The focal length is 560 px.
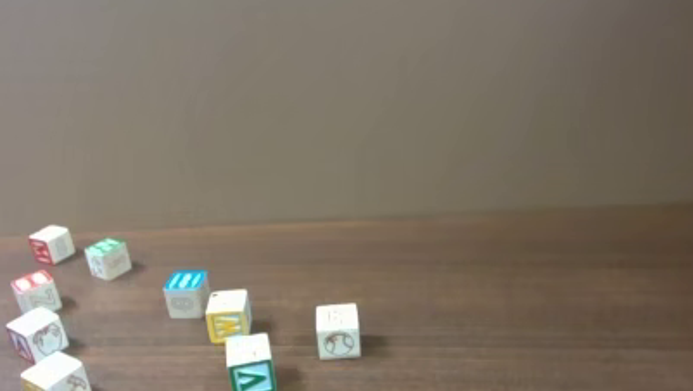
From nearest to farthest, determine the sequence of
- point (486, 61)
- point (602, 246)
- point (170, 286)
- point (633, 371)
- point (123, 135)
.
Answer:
1. point (633, 371)
2. point (170, 286)
3. point (602, 246)
4. point (486, 61)
5. point (123, 135)

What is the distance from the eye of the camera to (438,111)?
0.58 meters

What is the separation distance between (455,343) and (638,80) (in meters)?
0.34

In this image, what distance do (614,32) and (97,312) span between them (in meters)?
0.54

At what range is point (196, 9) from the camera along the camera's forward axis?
0.56 meters

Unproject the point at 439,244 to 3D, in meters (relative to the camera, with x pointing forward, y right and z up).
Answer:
(0.556, 0.091, -0.049)

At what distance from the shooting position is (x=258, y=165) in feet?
2.01

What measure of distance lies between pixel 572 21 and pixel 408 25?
153 millimetres

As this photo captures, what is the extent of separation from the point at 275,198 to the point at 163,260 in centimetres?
14.0

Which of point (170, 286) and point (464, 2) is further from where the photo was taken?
point (464, 2)

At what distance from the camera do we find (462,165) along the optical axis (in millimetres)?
604

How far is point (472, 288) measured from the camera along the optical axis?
47.6 cm

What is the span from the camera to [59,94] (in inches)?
23.34

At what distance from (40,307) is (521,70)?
1.590 ft

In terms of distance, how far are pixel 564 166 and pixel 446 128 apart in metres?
0.13

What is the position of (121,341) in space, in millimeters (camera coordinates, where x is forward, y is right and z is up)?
(435, -181, -118)

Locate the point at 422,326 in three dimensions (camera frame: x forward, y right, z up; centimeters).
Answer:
(42.9, 5.8, -10.1)

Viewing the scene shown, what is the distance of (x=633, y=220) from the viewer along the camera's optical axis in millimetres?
574

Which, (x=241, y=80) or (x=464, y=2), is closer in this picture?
(x=464, y=2)

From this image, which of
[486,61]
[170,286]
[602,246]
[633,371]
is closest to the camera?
[633,371]

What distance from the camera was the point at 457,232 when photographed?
1.896 ft

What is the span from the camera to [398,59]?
0.57 meters

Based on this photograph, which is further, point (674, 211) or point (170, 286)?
point (674, 211)
